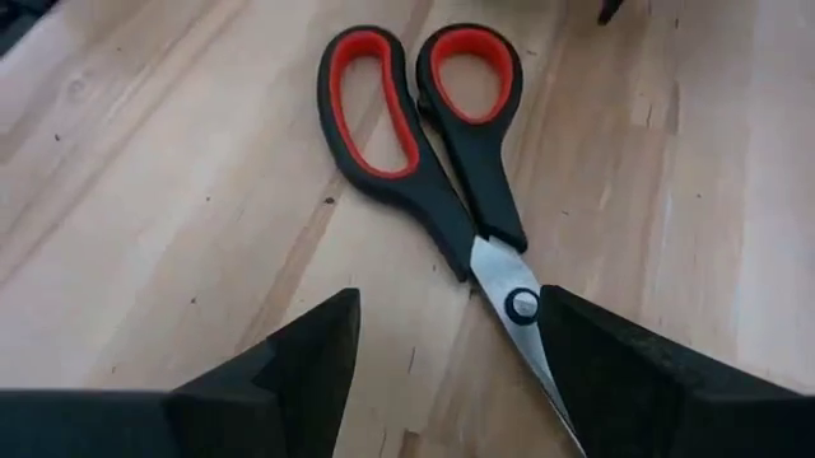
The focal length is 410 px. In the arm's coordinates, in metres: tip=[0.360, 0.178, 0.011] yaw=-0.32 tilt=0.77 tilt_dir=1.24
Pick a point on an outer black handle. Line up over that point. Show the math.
Outer black handle: at (474, 134)
Where the gripper would land: (444, 314)
Offset right in the image ≈ 0.011 m
Offset up in the image ≈ 0.059 m
Image right, in the arm's axes = (cos(yaw), sin(yaw)) = (cos(-0.32), sin(-0.32)) = (0.949, -0.315)
Image up, in the arm's axes = (-sin(yaw), cos(yaw)) = (0.315, 0.949)
Move = offset right × image right + offset up × image up = 0.011 × (0.949, -0.315) + 0.059 × (0.315, 0.949) = (0.029, 0.053) m
Goal = tip + move = (0.360, 0.178) + (0.029, 0.053) = (0.389, 0.231) m
Distance to move = √(0.029² + 0.053²) = 0.060 m
Lined up before moving (within 0.02 m)? 0.060 ≥ 0.02, so no
